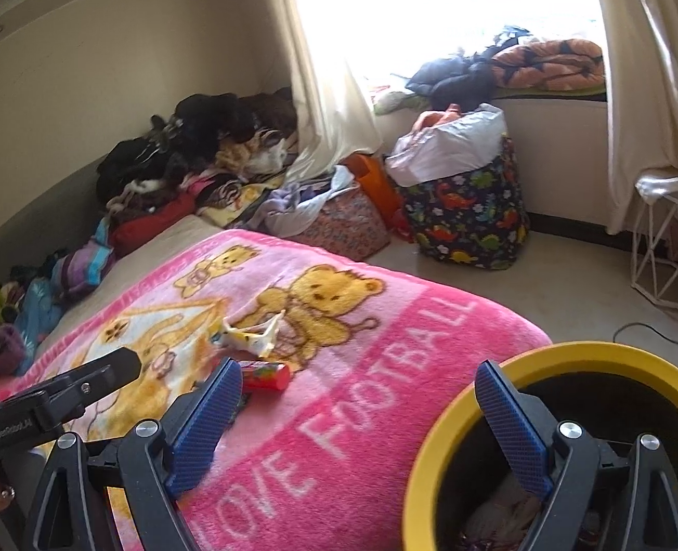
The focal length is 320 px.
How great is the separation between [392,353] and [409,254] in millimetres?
1228

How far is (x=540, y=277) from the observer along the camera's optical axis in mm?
1074

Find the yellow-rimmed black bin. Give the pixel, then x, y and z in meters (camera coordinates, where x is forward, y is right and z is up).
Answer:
(621, 358), at (0.192, 0.248, -0.074)

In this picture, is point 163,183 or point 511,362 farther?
point 163,183

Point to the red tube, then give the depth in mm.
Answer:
(268, 376), 321 mm

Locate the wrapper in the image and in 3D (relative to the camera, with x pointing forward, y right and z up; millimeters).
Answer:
(252, 337), at (383, -108, -77)

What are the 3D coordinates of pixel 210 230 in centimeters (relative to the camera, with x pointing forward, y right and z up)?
(113.0, -48.7, 17.1)

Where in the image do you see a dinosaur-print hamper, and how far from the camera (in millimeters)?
(470,223), 1112 millimeters

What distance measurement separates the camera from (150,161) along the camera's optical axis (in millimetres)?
1534

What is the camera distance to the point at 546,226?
1259 millimetres

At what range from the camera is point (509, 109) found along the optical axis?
43.38 inches

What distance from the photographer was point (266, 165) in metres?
1.744

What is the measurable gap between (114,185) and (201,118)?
25.50 inches

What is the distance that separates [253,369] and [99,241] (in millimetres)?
1497

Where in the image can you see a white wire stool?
[673, 254]

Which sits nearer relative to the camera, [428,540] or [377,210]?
[428,540]

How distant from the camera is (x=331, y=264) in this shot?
0.534 metres

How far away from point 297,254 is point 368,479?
1.434 ft

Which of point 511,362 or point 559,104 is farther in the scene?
point 559,104

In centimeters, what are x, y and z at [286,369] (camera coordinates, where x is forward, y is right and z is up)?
(33.6, -5.8, -10.2)

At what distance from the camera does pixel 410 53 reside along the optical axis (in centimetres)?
175.6

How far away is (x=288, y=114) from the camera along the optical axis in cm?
179.6
